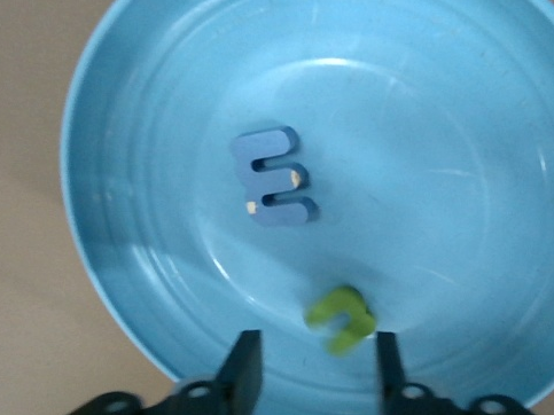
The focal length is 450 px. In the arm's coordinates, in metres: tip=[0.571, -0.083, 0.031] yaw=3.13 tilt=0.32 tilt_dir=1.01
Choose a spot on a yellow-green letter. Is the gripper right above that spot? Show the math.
Yellow-green letter: at (357, 323)
Going straight down, the gripper lands at: (331, 325)
Offset right in the picture ≈ 0.012 m
Offset up in the picture ≈ 0.004 m
Picture right, in the arm's axes = (cos(yaw), sin(yaw)) = (cos(3.13), sin(3.13)) = (-1.000, 0.012)
Picture up, in the arm's axes = (-sin(yaw), cos(yaw)) = (-0.012, -1.000)
Move = offset right * picture right + offset up * picture up = 0.012 * (-1.000, 0.012) + 0.004 * (-0.012, -1.000) = (-0.012, -0.004) m
New position = tip + move = (0.571, -0.083) + (-0.012, -0.004) = (0.559, -0.087) m
Distance to move = sqrt((-0.012)^2 + (-0.004)^2) = 0.013 m
Lined up (within 0.02 m)? 0.013 < 0.02, so yes
